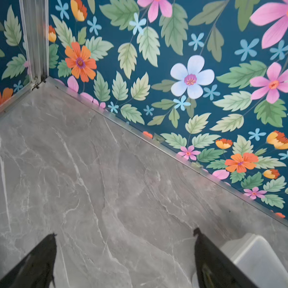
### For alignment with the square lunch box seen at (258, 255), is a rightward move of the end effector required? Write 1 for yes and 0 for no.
1

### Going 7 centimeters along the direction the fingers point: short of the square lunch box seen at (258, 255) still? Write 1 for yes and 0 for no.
1

